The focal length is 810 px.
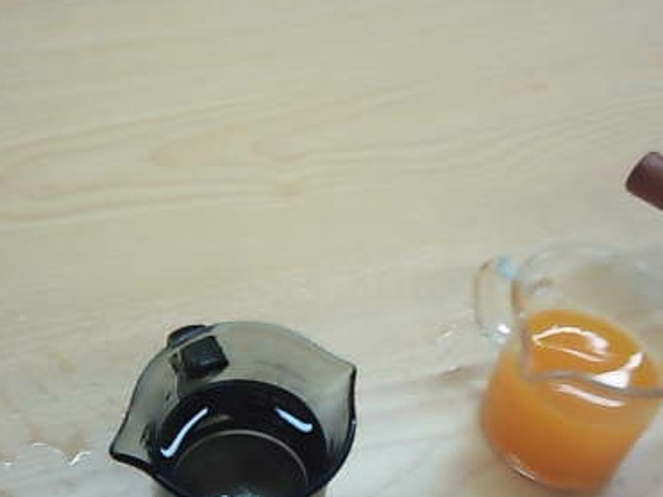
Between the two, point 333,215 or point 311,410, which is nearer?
point 311,410

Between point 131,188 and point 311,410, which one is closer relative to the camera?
point 311,410

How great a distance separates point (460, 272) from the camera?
0.341 metres

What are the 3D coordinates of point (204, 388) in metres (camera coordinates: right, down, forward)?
(-0.037, 0.041, 0.233)

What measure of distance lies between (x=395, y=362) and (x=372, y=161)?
0.119 m

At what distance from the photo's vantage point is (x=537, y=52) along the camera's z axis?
47.5 centimetres

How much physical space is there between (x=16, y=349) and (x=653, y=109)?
34.3 cm

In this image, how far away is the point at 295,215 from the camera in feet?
1.163

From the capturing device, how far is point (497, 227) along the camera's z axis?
364 mm

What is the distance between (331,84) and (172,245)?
0.145 m

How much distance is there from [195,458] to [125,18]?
0.303 m

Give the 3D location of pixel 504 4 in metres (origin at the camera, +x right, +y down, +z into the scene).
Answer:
(0.106, -0.150, 0.512)

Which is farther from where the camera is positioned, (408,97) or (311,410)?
(408,97)

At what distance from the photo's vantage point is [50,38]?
16.96 inches

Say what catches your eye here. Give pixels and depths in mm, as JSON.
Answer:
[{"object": "smoky measuring cup", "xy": [234, 447], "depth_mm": 234}]

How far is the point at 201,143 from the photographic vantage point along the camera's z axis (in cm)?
38.2

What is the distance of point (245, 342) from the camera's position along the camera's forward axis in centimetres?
23.5

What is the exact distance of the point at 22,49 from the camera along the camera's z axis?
1.382 ft
